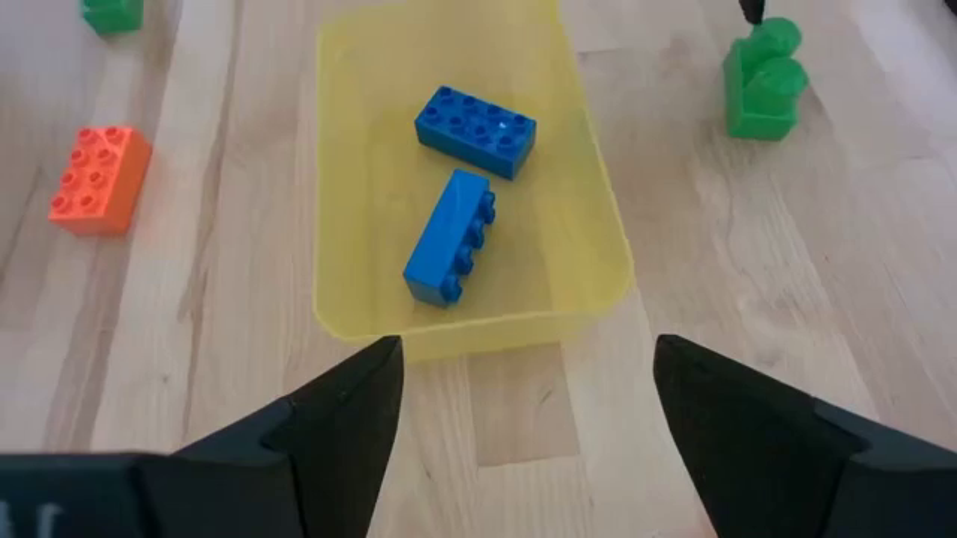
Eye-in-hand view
1. To bring the blue block at (476, 132) to the green block at (766, 76), is the motion to the right or to the left in the image?
Right
2. If the gripper's fingertips can go 20 cm, is the orange brick at (100, 181) too far away to reach in a straight line?
Yes
3. Against the green block at (766, 76), is the yellow bin at (486, 47) positioned right or left in this shot?
Left
4. Given the yellow bin at (486, 47), is the blue block at (476, 132) down or up from it in the picture?
Down
5. To be placed on the green block at (766, 76), does the orange brick at (100, 181) have to go down or up in the frame?
Up
